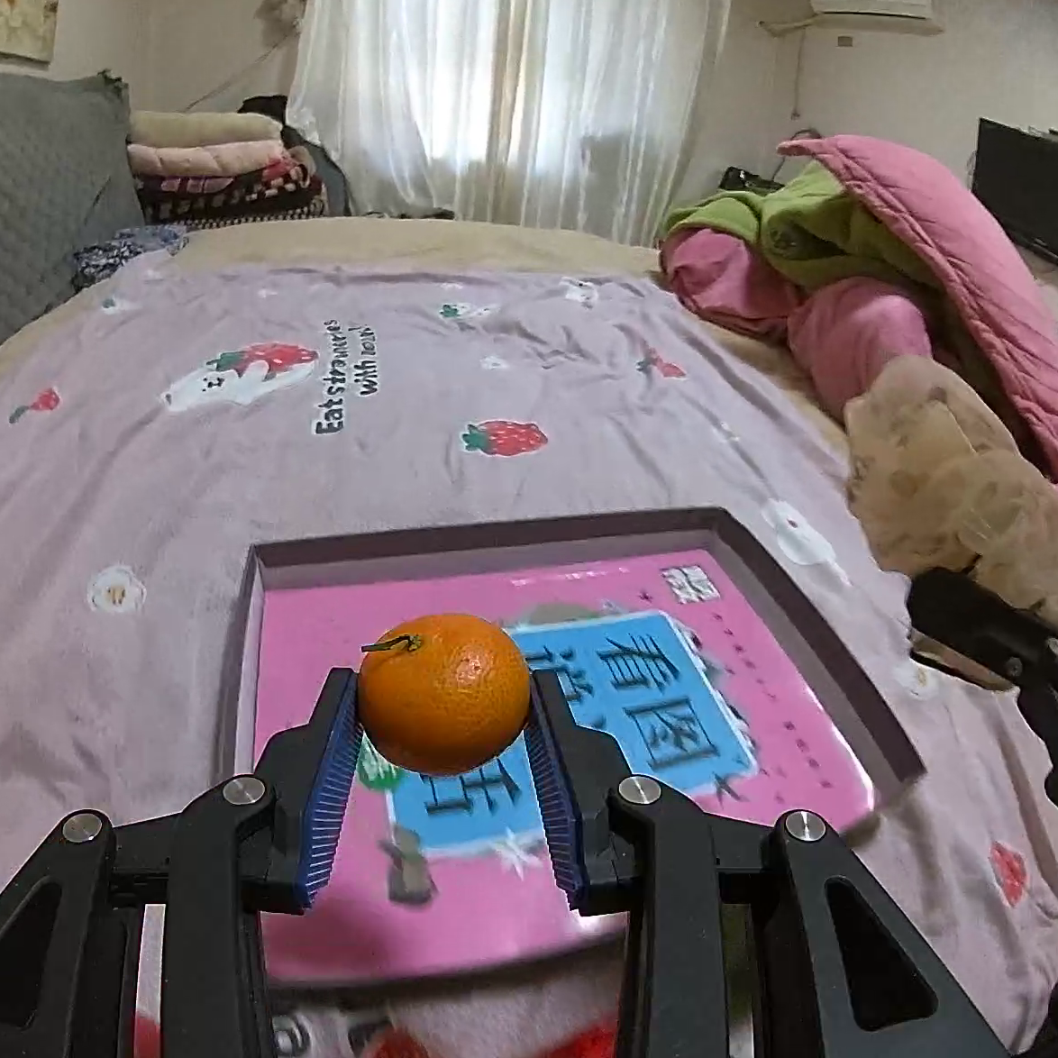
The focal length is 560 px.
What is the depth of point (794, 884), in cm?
5.3
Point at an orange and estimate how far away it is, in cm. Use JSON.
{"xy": [444, 693], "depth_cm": 10.3}
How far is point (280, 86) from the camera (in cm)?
183.0
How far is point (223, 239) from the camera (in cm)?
119.6
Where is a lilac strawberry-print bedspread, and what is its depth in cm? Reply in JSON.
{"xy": [13, 652], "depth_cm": 23.5}
